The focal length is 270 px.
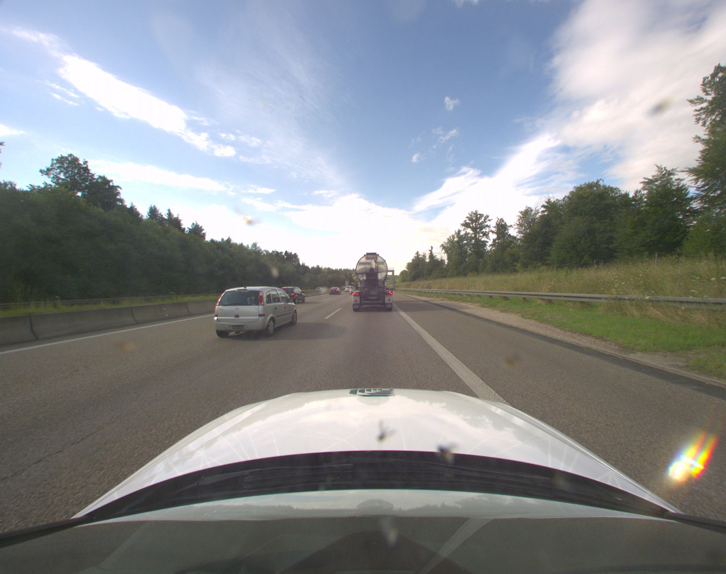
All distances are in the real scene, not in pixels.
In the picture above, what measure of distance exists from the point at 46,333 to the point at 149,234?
37.9 m

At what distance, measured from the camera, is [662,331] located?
6482 millimetres

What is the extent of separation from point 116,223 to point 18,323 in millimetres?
36579

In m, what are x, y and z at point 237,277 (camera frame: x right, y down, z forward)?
(-30.85, -1.83, 64.24)

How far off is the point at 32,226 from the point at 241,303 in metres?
32.5

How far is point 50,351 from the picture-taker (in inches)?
273

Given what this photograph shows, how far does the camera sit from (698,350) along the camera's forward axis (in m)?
5.33

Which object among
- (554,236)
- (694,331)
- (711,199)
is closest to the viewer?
(694,331)

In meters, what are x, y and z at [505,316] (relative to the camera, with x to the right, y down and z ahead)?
(6.12, 1.35, 12.05)

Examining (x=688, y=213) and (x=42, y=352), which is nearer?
(x=42, y=352)

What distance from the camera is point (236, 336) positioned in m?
7.36

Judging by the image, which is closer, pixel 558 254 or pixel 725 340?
pixel 725 340

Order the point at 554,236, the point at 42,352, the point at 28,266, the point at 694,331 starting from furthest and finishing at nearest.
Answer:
the point at 554,236 → the point at 28,266 → the point at 42,352 → the point at 694,331

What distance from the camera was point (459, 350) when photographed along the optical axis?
6.25 meters

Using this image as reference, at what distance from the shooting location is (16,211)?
25.1m

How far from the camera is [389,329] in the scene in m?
9.39

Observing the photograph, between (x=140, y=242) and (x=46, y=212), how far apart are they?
11.2 m

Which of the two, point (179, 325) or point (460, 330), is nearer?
point (460, 330)

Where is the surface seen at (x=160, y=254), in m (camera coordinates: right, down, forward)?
(-30.08, -4.41, 39.31)

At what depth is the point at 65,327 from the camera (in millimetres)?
9453

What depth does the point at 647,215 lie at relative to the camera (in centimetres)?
3449

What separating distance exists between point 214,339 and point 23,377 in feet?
10.6

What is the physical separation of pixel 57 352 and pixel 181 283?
44.5 metres
